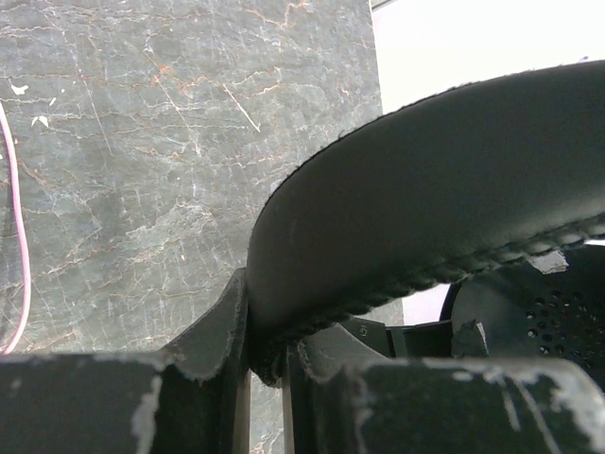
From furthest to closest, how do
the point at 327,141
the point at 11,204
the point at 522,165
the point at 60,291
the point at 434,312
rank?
the point at 434,312, the point at 327,141, the point at 60,291, the point at 11,204, the point at 522,165

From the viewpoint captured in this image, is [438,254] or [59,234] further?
[59,234]

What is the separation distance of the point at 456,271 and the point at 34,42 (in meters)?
0.345

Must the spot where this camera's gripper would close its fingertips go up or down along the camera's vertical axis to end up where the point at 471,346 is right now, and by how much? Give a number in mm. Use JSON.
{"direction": "down", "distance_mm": 33}

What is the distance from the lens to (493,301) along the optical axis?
0.184 m

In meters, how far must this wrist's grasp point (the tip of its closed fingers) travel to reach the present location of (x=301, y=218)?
0.068

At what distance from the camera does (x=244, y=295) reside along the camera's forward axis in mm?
114

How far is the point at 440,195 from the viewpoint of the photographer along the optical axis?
0.069 m

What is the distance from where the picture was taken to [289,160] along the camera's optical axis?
1.704 ft

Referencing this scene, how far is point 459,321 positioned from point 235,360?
0.137 metres

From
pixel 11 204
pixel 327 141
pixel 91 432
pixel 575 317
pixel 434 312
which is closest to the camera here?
pixel 91 432

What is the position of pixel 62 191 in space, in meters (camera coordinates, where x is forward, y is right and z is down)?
(0.291, -0.179, -0.027)

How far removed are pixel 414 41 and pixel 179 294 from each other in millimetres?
660

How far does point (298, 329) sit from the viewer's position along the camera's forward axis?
0.273ft

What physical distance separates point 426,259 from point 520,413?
36 millimetres

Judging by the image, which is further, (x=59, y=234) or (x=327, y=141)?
(x=327, y=141)

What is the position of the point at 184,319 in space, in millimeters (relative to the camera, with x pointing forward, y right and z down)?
(366, -108, 84)

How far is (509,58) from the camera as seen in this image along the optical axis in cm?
68.3

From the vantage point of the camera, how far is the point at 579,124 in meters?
0.066

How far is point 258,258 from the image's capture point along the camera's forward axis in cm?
9.6

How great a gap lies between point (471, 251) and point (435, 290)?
2.312 ft

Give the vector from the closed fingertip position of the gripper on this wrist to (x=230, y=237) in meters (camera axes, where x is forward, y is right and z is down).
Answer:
(0.274, -0.063, -0.008)

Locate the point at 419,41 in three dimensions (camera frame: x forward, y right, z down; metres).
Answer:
(0.770, 0.214, -0.343)

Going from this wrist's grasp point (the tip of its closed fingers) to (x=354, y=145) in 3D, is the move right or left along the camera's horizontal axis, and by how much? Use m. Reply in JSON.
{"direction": "right", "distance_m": 0.023}

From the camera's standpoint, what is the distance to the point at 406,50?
78.1 cm

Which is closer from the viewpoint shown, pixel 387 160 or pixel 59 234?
pixel 387 160
